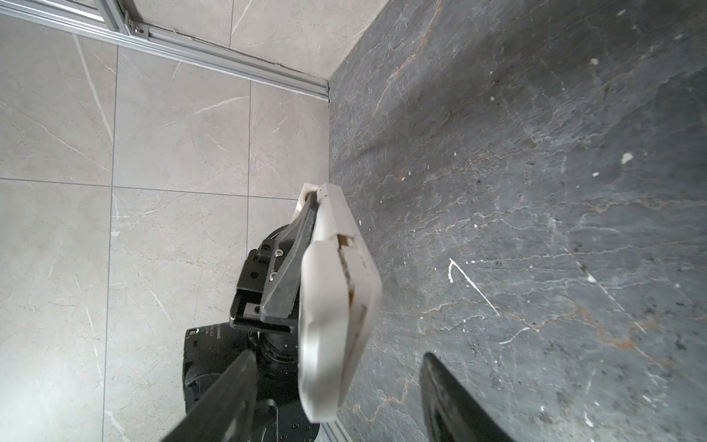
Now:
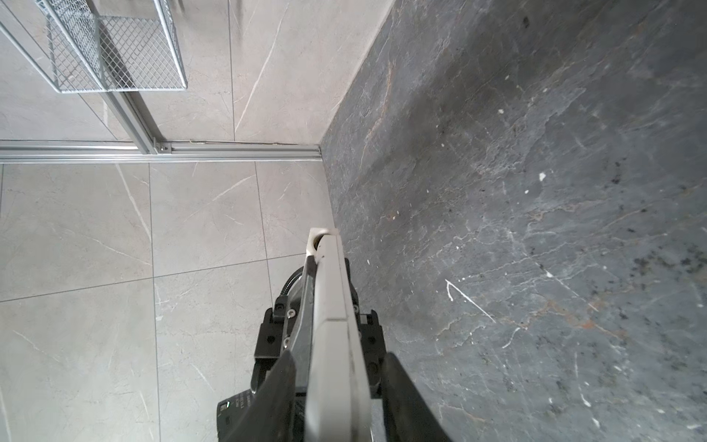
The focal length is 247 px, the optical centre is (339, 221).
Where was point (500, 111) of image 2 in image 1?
[594, 61]
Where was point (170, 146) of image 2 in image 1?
[147, 30]
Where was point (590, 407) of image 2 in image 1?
[592, 427]
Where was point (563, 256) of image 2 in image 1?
[620, 262]
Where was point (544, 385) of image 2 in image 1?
[540, 392]
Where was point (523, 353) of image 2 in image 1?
[524, 355]
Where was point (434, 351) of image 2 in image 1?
[415, 328]
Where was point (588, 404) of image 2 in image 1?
[589, 424]
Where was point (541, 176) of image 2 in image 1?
[626, 157]
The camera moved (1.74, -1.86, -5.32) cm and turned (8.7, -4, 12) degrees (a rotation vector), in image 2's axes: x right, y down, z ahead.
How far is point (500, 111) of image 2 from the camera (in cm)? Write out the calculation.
In image 1: (594, 61)
Lens distortion: small, but non-square pixels can throw off triangulation
Depth ≈ 23.4 cm
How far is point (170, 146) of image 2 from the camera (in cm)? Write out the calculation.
In image 1: (147, 30)
Lens distortion: small, but non-square pixels can throw off triangulation
Depth ≈ 61.1 cm
